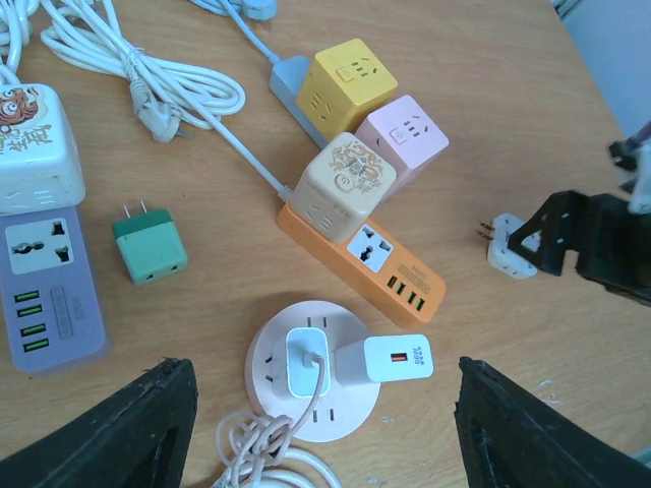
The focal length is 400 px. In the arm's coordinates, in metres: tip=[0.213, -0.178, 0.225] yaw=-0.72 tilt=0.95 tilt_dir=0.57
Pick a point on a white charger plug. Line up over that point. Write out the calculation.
White charger plug: at (42, 178)
Where the gripper would land: (210, 410)
Error right in the image ≈ -0.121 m
Error up in the image ≈ 0.118 m
Image right, in the arm's axes = (cos(yaw), sin(yaw)) = (cos(-0.72), sin(-0.72)) = (0.752, -0.659)
Image up, in the arm's axes = (-sin(yaw), cos(yaw)) = (0.659, 0.752)
Move = error right · image right + error up · image up = -0.121 · (0.752, -0.659) + 0.118 · (0.659, 0.752) = (-0.013, 0.168) m
Target = tip + move = (0.213, -0.178) + (-0.013, 0.168) = (0.200, -0.010) m
Length of the move = √((-0.013)² + 0.168²) = 0.169 m
Lined up before moving (within 0.02 m)? 0.169 ≥ 0.02, so no
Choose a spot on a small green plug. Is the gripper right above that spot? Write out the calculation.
Small green plug: at (148, 239)
Where the gripper would land: (210, 410)
Error right in the image ≈ -0.062 m
Error up in the image ≈ 0.112 m
Image right, in the arm's axes = (cos(yaw), sin(yaw)) = (cos(-0.72), sin(-0.72)) = (0.752, -0.659)
Image up, in the arm's axes = (-sin(yaw), cos(yaw)) = (0.659, 0.752)
Move = error right · image right + error up · image up = -0.062 · (0.752, -0.659) + 0.112 · (0.659, 0.752) = (0.027, 0.125) m
Target = tip + move = (0.213, -0.178) + (0.027, 0.125) = (0.240, -0.053) m
Length of the move = √(0.027² + 0.125²) = 0.128 m
Lined up (within 0.02 m)? 0.128 ≥ 0.02, so no
